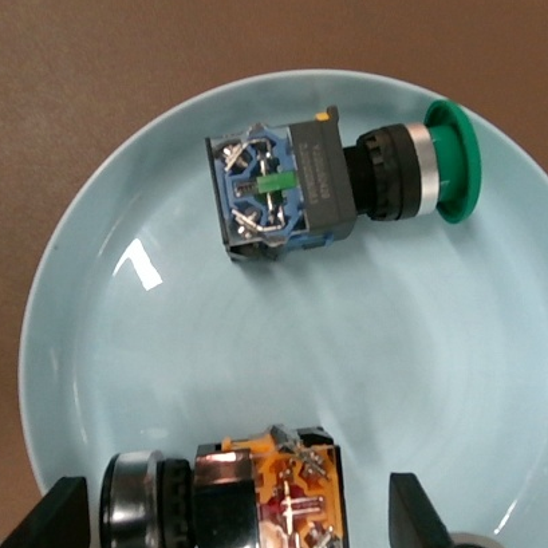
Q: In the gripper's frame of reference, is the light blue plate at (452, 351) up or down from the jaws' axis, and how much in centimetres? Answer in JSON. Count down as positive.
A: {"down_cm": -4.0}
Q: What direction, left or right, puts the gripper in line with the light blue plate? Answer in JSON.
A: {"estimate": "right"}
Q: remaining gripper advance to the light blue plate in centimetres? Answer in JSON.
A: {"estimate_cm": 1.5}
